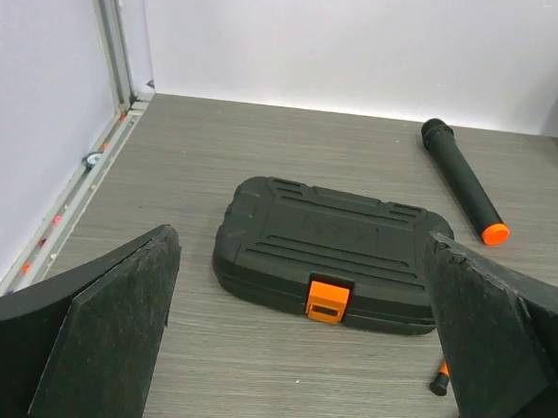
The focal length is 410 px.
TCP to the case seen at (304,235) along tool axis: 15.4 centimeters
